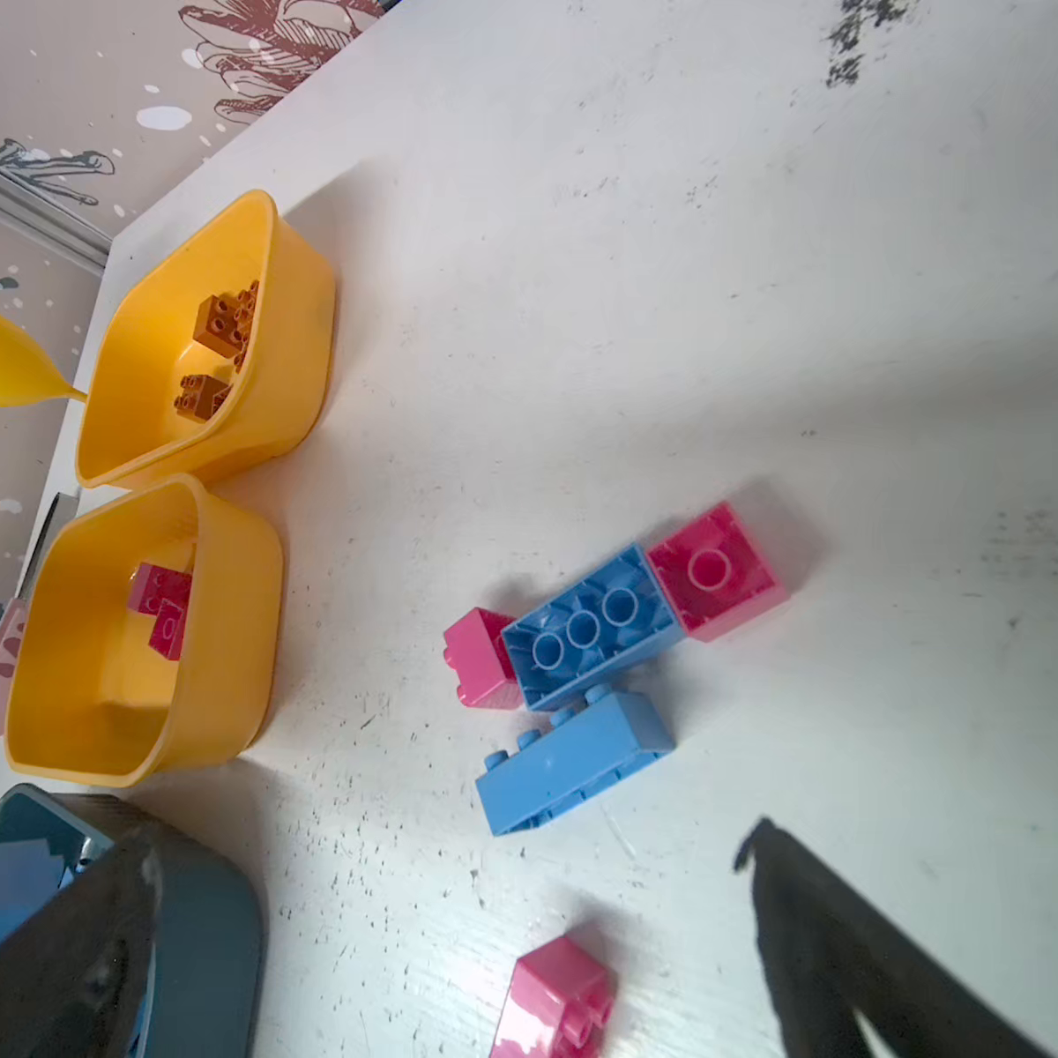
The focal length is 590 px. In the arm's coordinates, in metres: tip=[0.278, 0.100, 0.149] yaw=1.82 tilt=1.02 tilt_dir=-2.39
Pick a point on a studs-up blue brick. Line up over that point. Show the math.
Studs-up blue brick: at (609, 736)
Spot straight below the gripper: (717, 822)
Error right in the picture ≈ -0.021 m
Error up in the picture ≈ 0.024 m
Picture right, in the arm's axes = (cos(yaw), sin(yaw)) = (cos(1.82), sin(1.82)) = (-0.247, 0.969)
Picture up, in the arm's axes = (-sin(yaw), cos(yaw)) = (-0.969, -0.247)
Move = error right * picture right + error up * picture up = -0.021 * (-0.247, 0.969) + 0.024 * (-0.969, -0.247) = (-0.018, -0.026) m
Goal = tip + move = (0.278, 0.100) + (-0.018, -0.026) = (0.260, 0.074) m
Distance to move = sqrt((-0.018)^2 + (-0.026)^2) = 0.032 m
Lined up before the move (within 0.02 m)? 0.032 >= 0.02, so no
